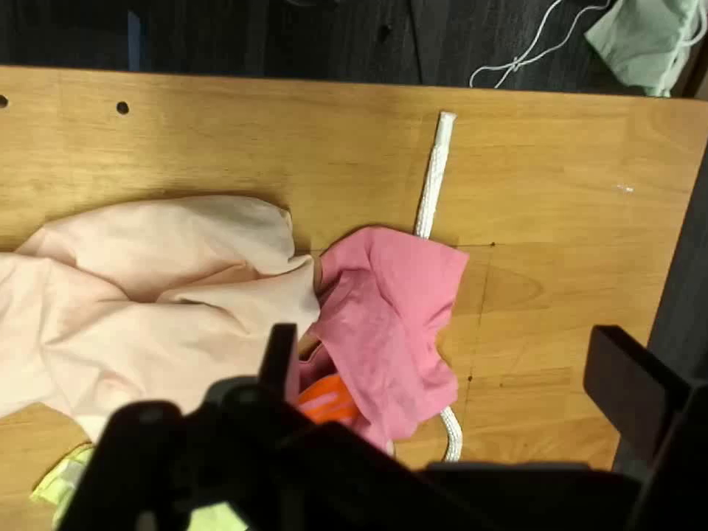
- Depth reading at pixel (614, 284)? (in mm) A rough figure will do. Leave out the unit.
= 594
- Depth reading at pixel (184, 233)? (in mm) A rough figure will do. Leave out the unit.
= 403
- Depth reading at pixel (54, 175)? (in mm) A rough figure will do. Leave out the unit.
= 400
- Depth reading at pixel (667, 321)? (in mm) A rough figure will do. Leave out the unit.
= 2113
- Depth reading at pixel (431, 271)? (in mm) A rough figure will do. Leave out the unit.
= 490
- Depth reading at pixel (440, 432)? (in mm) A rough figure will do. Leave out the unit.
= 594
